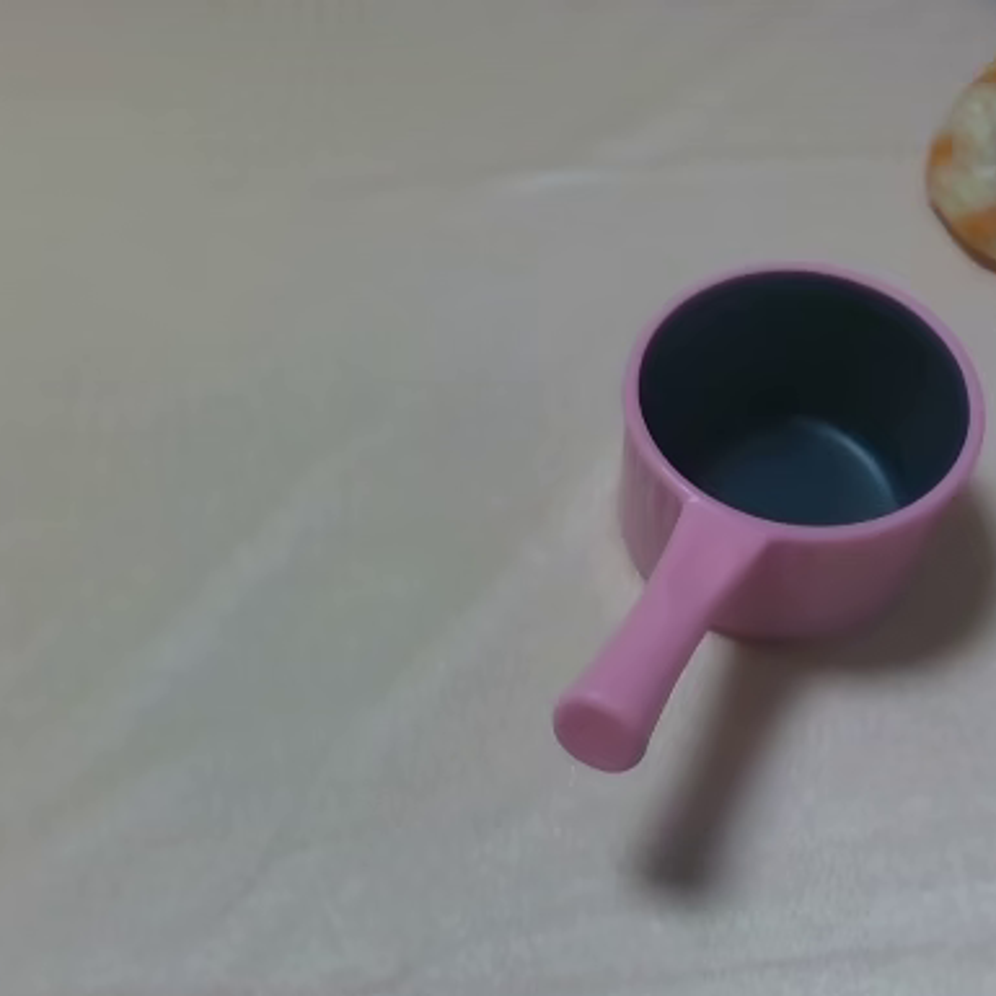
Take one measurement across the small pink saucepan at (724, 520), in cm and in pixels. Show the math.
Actual size ≈ 7.4 cm
Opposite edges: (622, 498), (915, 562)
Size in the image = √((915 − 622)² + (562 − 498)²) = 300 px
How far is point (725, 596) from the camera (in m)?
0.357
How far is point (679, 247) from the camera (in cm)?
48.9
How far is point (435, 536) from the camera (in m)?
0.435
